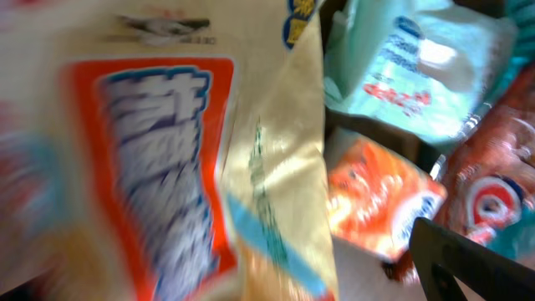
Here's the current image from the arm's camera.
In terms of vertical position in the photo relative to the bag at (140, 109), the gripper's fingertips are further down.
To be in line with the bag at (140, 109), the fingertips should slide 30 mm to the left.
